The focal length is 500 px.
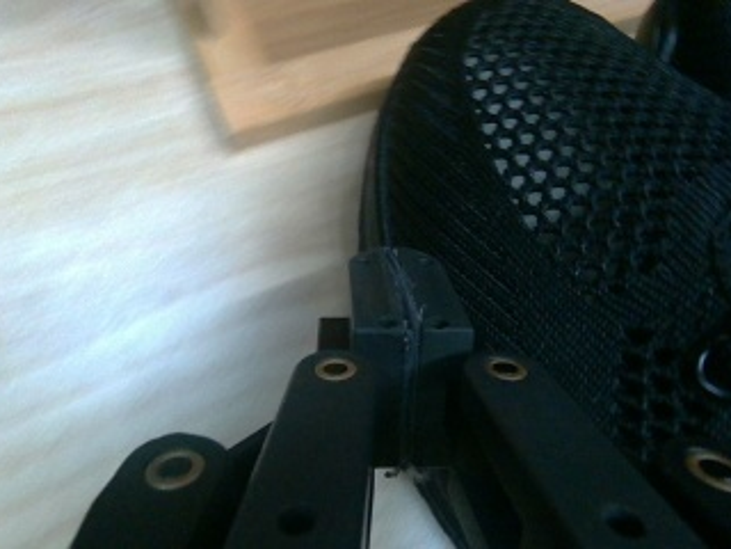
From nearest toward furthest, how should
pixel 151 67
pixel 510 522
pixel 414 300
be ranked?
pixel 510 522, pixel 414 300, pixel 151 67

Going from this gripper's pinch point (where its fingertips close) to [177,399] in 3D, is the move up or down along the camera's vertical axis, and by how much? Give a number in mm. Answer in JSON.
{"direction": "down", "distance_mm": 24}

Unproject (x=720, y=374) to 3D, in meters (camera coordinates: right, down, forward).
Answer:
(0.063, 0.018, 0.091)

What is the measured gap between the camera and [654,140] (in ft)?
0.404

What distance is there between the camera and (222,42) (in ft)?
0.516

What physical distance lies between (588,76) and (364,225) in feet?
0.235

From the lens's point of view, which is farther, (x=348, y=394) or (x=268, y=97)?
(x=268, y=97)

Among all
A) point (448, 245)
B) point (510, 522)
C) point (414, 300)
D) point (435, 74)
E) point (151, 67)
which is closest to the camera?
point (510, 522)

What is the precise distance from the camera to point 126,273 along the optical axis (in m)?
0.134

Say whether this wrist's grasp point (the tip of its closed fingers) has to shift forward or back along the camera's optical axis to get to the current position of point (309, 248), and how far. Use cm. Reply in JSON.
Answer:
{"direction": "forward", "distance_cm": 3.0}

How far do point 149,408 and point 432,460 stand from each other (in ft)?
0.246

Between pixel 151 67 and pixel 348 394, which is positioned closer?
pixel 348 394

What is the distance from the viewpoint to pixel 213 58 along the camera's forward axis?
0.154 metres

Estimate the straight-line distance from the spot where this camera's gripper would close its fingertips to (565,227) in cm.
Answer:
4.9

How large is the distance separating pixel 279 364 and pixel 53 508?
0.061 m

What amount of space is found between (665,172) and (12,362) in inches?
6.78

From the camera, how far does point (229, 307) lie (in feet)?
0.439

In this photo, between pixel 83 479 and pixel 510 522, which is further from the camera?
pixel 83 479

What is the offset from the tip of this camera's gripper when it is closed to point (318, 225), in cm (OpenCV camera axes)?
(-1.9, -2.2, 3.3)

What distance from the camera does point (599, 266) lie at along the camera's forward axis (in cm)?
11.7

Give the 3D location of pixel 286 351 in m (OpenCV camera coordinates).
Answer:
(-0.021, 0.020, 0.131)

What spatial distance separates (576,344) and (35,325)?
0.130 meters

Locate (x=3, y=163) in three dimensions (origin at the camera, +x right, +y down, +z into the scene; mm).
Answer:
(-107, -33, 142)

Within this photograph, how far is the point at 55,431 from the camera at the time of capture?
0.117 metres

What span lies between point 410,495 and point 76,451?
8.1 cm

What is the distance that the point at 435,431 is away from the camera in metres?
0.085

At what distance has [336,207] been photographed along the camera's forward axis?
15.0 cm
